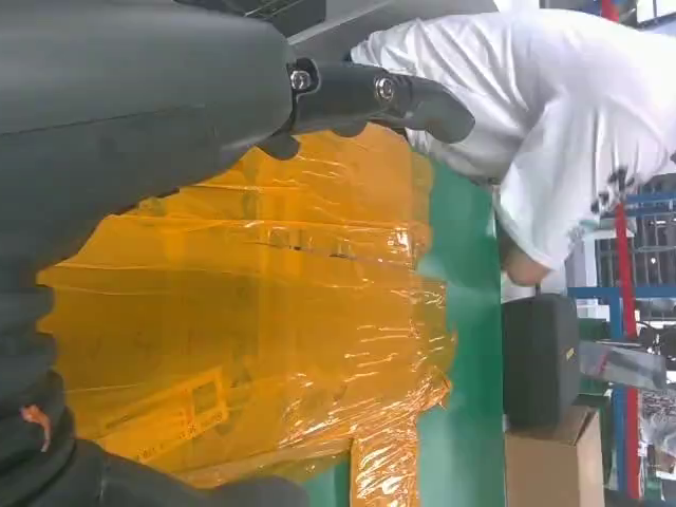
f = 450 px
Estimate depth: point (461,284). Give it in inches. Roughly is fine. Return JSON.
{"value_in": 26}

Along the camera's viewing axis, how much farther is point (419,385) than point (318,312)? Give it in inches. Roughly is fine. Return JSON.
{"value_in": 6}

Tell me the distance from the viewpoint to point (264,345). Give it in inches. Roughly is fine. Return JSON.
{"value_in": 13}

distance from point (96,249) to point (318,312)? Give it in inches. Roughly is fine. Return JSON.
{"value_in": 7}

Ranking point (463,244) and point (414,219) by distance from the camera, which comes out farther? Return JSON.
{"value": "point (463,244)"}

